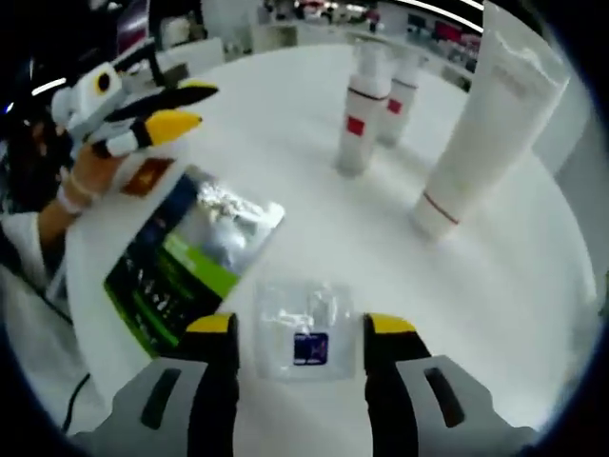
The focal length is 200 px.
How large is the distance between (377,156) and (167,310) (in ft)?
0.81

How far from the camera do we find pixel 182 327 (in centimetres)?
11.3

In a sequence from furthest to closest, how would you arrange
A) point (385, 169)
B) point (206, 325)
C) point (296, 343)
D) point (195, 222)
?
point (385, 169) → point (195, 222) → point (296, 343) → point (206, 325)

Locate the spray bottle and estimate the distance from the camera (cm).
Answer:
(361,114), 13.4 cm

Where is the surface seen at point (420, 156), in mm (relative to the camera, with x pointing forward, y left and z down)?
(212, -147, -89)

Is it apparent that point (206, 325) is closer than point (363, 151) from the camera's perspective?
Yes

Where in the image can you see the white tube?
(485, 119)

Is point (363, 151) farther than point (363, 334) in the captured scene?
Yes

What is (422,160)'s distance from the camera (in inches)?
8.21

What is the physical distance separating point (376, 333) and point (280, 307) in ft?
0.22

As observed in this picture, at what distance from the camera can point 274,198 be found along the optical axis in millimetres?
174

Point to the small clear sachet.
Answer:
(301, 330)

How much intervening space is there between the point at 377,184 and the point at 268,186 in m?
0.10

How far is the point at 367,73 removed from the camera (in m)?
0.11

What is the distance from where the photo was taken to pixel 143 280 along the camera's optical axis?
0.13m

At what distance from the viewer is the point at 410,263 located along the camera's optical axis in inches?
5.71

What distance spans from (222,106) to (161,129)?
192mm

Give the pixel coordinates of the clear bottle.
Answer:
(400, 90)

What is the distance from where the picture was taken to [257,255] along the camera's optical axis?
0.480 ft

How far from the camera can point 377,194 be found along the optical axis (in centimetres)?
17.8

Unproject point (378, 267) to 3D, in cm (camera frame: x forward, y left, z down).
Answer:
(14.4, -5.7, 3.0)
